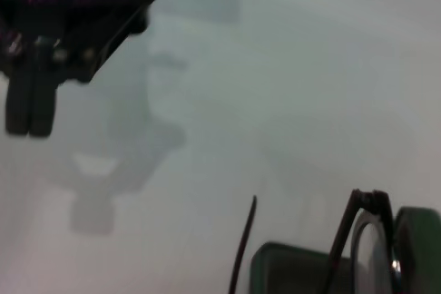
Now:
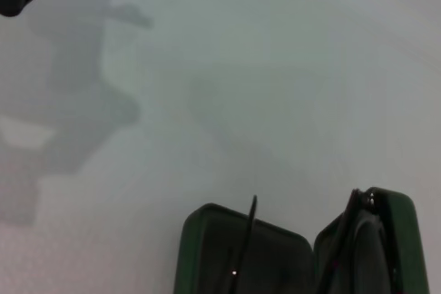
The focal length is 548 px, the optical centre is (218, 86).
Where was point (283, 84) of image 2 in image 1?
[326, 126]
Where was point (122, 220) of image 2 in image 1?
[197, 266]
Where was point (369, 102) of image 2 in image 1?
[412, 132]
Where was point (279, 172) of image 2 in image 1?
[334, 207]
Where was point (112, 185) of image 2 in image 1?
[185, 236]
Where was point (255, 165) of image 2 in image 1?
[310, 204]
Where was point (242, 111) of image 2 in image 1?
[291, 155]
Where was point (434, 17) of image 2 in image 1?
out of view
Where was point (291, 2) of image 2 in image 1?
[323, 50]
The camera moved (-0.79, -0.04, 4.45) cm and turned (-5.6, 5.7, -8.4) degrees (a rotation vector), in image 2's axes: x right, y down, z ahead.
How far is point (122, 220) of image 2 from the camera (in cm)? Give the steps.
Same point in image 1: (197, 266)
Lens distortion: small
Corrected for the turn = (197, 266) rotated by (5.6, -5.7, 8.4) degrees = (122, 201)
Disparity in y = 201 − 220 = -19 px
Pixels from centre = 201 − 86 = 115 px
Depth = (focal length × move down − pixels from centre × move ahead) ÷ disparity = (548 × (-0.04) − 115 × 4.45) ÷ (-19) = (-21.92 − 511.75) ÷ (-19) = -533.67 ÷ (-19) = 28.1 cm
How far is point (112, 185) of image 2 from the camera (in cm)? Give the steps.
Same point in image 1: (185, 236)
Lens distortion: small
Corrected for the turn = (185, 236) rotated by (5.6, -5.7, 8.4) degrees = (114, 171)
Disparity in y = 171 − 185 = -14 px
Pixels from centre = 171 − 86 = 85 px
Depth = (focal length × move down − pixels from centre × move ahead) ÷ disparity = (548 × (-0.04) − 85 × 4.45) ÷ (-14) = (-21.92 − 378.25) ÷ (-14) = -400.17 ÷ (-14) = 28.6 cm
